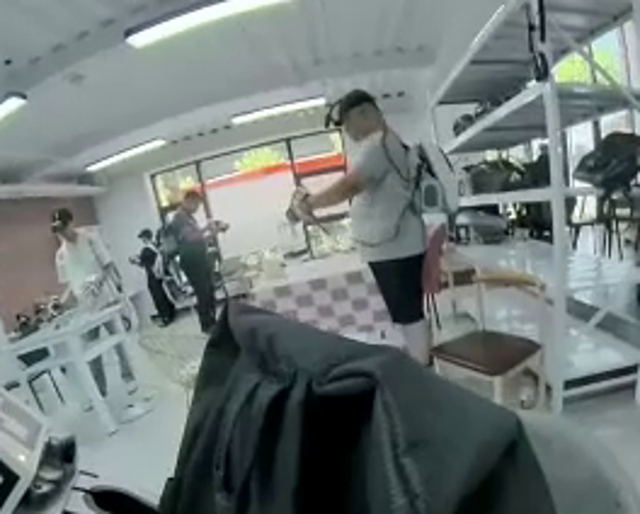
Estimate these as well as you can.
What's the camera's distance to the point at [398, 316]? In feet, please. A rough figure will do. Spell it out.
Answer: Six feet.
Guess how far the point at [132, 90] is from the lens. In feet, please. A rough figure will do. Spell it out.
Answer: Thirteen feet.
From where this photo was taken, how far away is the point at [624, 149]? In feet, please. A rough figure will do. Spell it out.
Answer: Four feet.
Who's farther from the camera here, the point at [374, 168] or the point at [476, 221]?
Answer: The point at [476, 221].
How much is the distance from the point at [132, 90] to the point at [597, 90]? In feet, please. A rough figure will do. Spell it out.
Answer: Fourteen feet.
